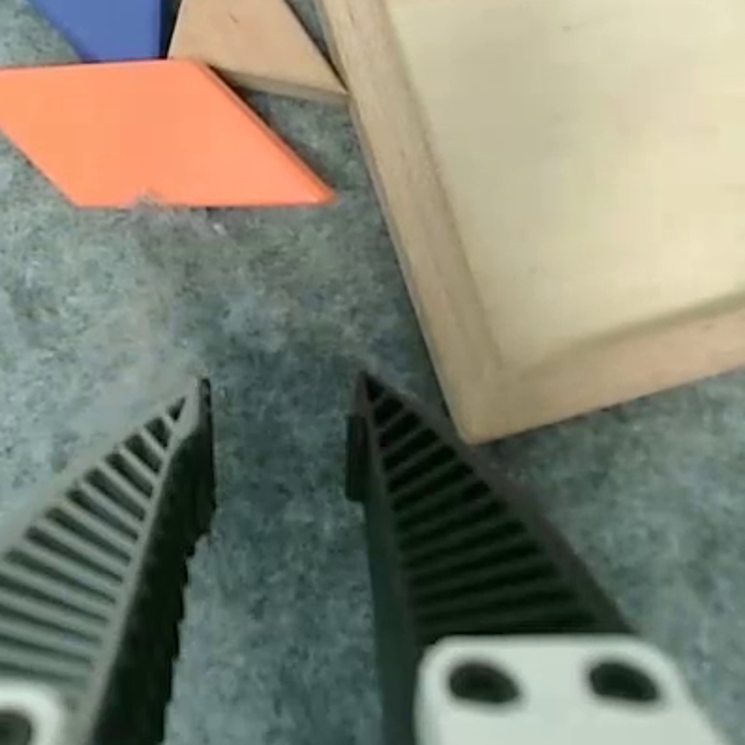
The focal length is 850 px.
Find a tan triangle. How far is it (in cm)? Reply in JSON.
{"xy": [239, 27], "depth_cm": 15.1}
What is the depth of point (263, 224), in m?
0.150
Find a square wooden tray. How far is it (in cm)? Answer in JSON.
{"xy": [620, 64], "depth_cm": 15.2}
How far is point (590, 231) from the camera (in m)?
0.143
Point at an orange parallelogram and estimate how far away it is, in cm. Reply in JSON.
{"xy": [147, 130], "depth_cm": 14.5}
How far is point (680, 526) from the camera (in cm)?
13.7
